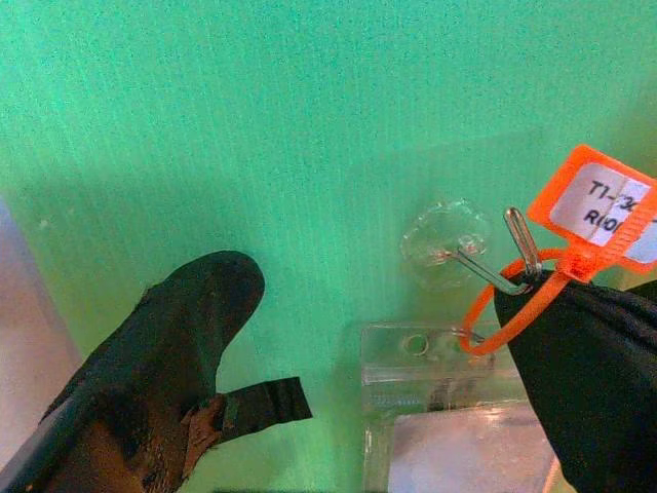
the depth at the green wall panel @ (256, 103)? I need it in meters. Just the number.
0.094
If you measured from the camera, would point (473, 454) or point (207, 281) be closer?
point (207, 281)
In this picture, how far from the camera is point (298, 168)? I need it in meters. Just the number.
0.103
Find out if point (434, 358) is farther than 0.07 meters from the camera
Reply YES or NO.
YES.
Point (151, 438) nearer to the lens than point (262, 216)? Reply YES or NO.
YES.
Say the depth of point (229, 257). I need it in meters. Just the number.
0.101
How far is the green wall panel @ (256, 103) to point (434, 358)? I need it in meters. Just the number.
0.092
